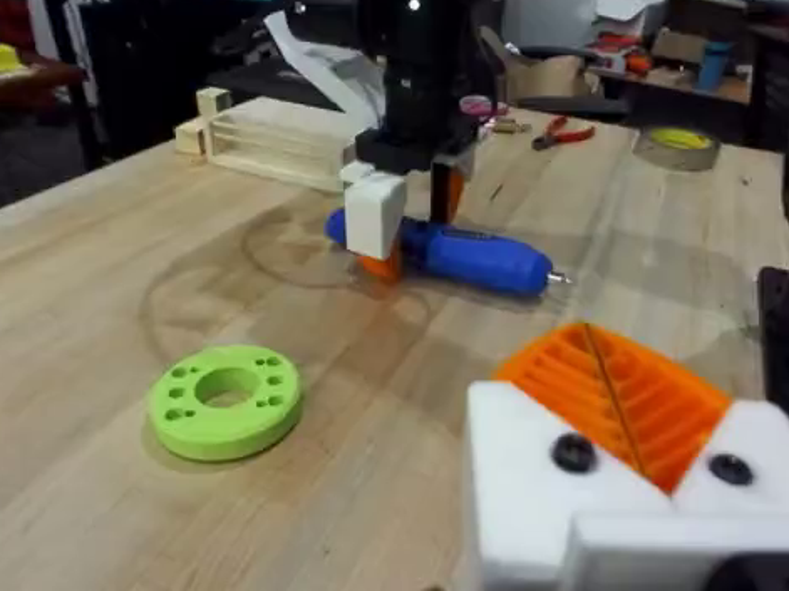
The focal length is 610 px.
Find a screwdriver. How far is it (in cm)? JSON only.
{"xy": [486, 262], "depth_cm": 49.6}
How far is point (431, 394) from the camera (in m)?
0.409
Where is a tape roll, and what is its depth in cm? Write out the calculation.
Location: (675, 148)
Endpoints: (636, 142), (717, 156)
Span in the image = sqrt((717 - 636)^2 + (156 - 142)^2) = 82 px
Physical span ≈ 10.4 cm
Distance from the camera = focal length * physical span / span in the image = 610 * 10.4 / 82 = 77.4 cm
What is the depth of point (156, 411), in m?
0.355
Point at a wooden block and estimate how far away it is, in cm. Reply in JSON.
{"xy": [215, 97], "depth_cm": 75.8}
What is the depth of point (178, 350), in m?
0.433
